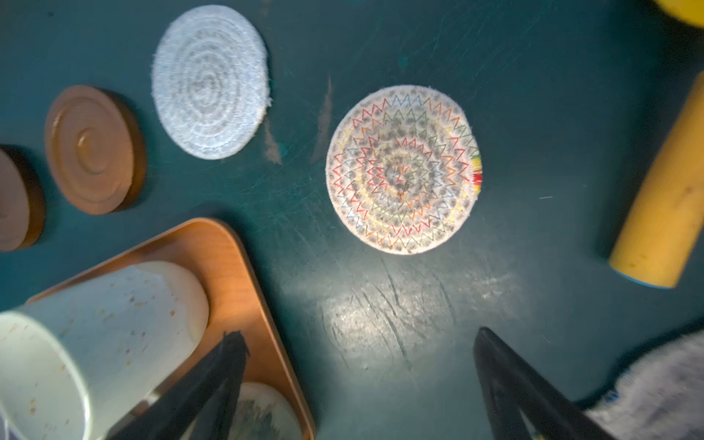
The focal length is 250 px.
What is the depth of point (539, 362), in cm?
17.1
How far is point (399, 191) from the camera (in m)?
0.17
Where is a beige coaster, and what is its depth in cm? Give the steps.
Pixel: (402, 169)
Opposite edges: (371, 93), (435, 247)
Apparent size = sqrt((435 - 371)**2 + (247 - 93)**2) = 167 px
True size ~ 10.8 cm
Depth = focal length * true size / apparent size = 250 * 10.8 / 167 = 16.2 cm
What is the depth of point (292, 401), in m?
0.21
